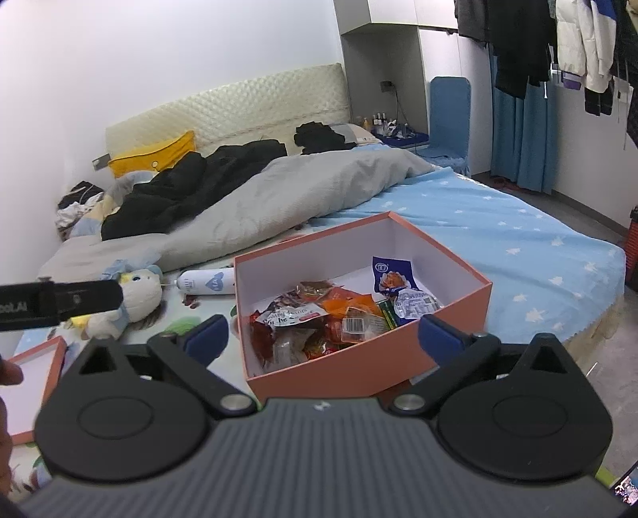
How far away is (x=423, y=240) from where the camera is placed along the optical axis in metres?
0.516

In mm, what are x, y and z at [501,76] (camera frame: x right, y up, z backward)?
(903, 868, -1117)

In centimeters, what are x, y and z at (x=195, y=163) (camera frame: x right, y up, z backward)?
(-49.2, 32.1, -102.8)

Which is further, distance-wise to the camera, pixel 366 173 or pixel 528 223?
pixel 366 173

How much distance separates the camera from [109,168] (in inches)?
69.90

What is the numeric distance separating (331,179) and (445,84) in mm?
1356

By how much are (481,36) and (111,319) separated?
6.326 feet

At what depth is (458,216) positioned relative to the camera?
774mm

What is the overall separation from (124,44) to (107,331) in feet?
7.060

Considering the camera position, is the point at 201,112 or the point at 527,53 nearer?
the point at 527,53

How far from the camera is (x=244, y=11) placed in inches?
62.65

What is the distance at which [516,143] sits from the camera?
193.9cm

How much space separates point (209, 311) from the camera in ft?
1.984

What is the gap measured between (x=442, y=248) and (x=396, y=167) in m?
0.587

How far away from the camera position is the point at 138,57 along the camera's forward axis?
149.8 cm

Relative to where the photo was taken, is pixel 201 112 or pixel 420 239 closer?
pixel 420 239

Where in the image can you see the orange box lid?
(28, 378)

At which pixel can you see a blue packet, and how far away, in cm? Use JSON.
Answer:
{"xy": [393, 277], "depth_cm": 53.8}

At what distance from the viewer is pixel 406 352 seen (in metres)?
0.346
